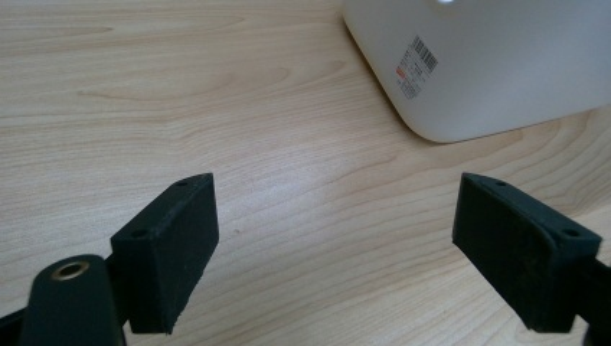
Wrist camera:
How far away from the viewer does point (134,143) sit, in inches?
The camera is 7.4in from point (134,143).

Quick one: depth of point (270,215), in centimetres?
Looks like 18.5cm.

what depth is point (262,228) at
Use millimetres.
Approximately 180mm.

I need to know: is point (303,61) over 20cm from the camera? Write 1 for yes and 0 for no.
1

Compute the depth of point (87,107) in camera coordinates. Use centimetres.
19.2cm from the camera.

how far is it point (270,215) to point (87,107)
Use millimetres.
132mm

